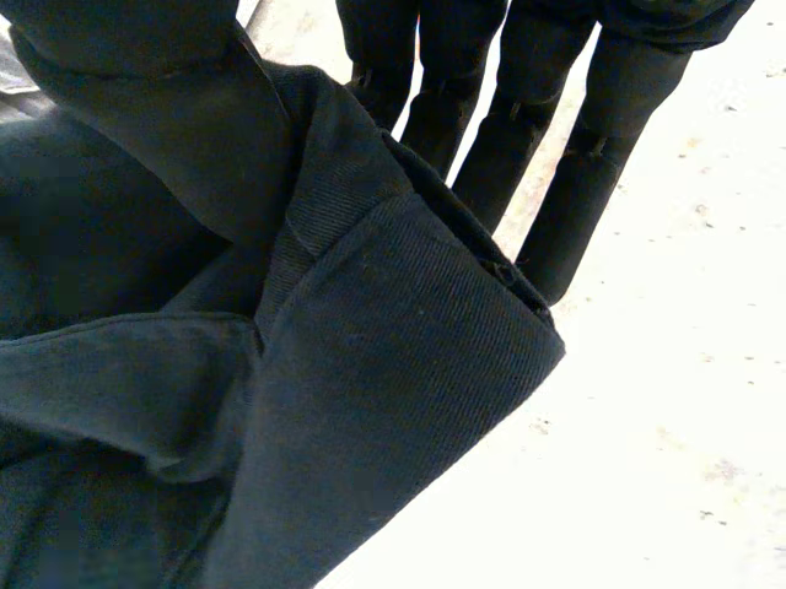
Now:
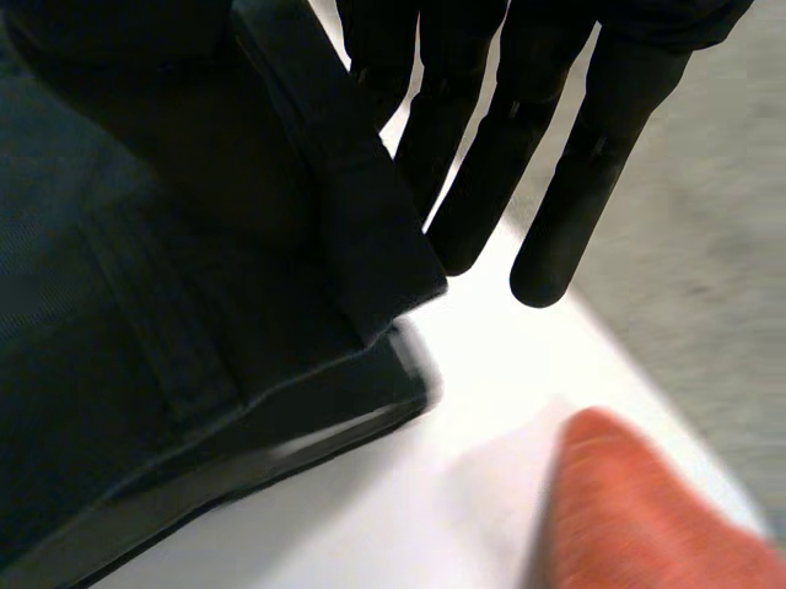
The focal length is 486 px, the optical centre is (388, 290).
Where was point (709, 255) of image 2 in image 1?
[710, 479]
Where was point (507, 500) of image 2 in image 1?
out of view
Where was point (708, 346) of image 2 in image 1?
[741, 567]
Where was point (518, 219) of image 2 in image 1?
[528, 462]
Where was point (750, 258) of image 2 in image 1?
[747, 478]
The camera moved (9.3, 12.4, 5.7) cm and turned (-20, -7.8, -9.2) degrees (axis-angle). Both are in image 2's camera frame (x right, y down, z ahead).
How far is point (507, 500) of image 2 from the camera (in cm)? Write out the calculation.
Same point in image 1: out of view, so can't triangulate
Depth ≈ 29.2 cm
